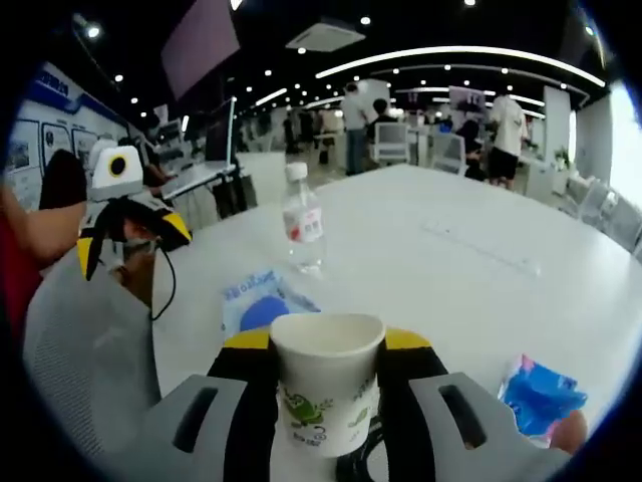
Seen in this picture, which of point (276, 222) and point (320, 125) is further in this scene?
point (320, 125)

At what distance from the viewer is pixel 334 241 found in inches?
17.29

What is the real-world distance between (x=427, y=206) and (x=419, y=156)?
3288 millimetres

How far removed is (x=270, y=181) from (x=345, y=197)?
5.254 ft

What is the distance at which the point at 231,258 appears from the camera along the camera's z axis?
1.373ft

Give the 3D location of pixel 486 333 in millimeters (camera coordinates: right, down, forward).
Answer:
(209, 126, 197)

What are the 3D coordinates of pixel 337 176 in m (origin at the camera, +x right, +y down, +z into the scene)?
(0.225, -1.131, 3.871)

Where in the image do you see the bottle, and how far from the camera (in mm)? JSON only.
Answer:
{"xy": [302, 229], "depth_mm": 313}

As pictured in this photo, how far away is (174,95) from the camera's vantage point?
640 millimetres

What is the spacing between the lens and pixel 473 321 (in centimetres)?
21.9

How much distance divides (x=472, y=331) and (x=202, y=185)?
0.76 metres

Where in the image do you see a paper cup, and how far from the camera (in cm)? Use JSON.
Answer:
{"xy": [327, 380], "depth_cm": 7.3}

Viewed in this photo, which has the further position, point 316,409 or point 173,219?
point 173,219

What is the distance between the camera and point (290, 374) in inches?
3.02

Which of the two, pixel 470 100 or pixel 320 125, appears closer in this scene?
pixel 470 100

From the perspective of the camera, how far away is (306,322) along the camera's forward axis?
107 millimetres

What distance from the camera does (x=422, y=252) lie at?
37.3 centimetres

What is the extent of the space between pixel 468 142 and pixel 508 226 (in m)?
2.23

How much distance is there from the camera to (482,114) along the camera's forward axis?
79.75 inches
